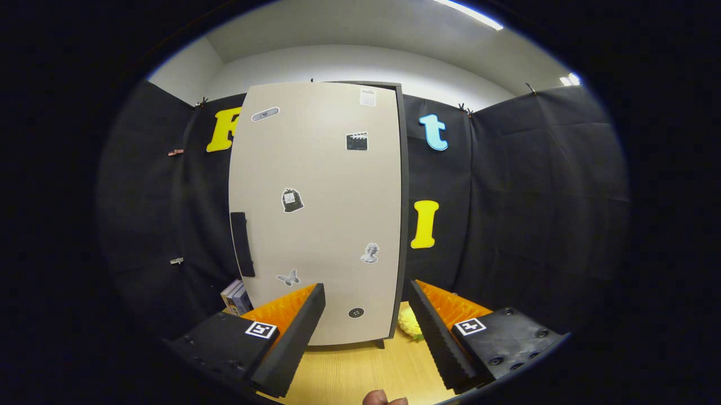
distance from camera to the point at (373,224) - 30.9 cm
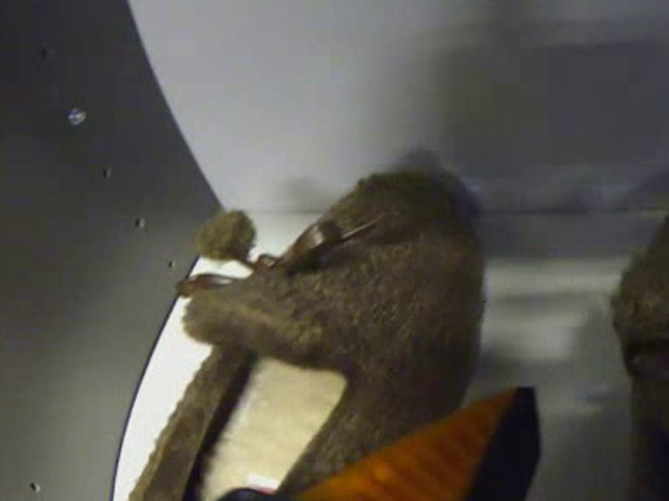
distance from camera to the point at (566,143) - 19.9 cm
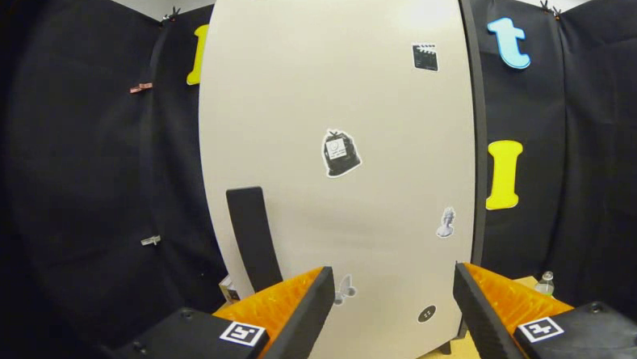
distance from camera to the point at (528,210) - 64.0 cm
